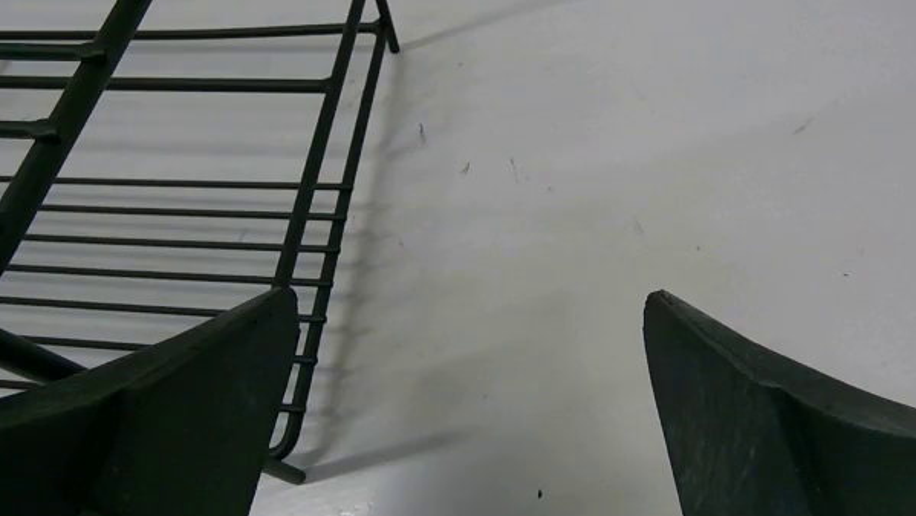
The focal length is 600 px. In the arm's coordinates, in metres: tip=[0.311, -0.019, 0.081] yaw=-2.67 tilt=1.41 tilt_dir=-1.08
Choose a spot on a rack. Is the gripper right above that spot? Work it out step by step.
Rack: at (34, 355)
Where the gripper would land: (494, 386)
Error right in the picture ≈ -0.064 m
Error up in the picture ≈ -0.029 m (as if seen from straight overhead; perspective puts the point's pixel above the landing spot)
Picture right, in the arm's axes = (cos(yaw), sin(yaw)) = (cos(-2.67), sin(-2.67)) = (-0.891, -0.454)
Picture up, in the arm's axes = (-sin(yaw), cos(yaw)) = (0.454, -0.891)
Move = error right × picture right + error up × picture up = -0.064 × (-0.891, -0.454) + (-0.029) × (0.454, -0.891) = (0.044, 0.055) m
New position = tip + move = (0.311, -0.019) + (0.044, 0.055) = (0.355, 0.036) m
Length of the move = √(0.044² + 0.055²) = 0.070 m
Lined up (within 0.02 m)? 0.070 ≥ 0.02, so no
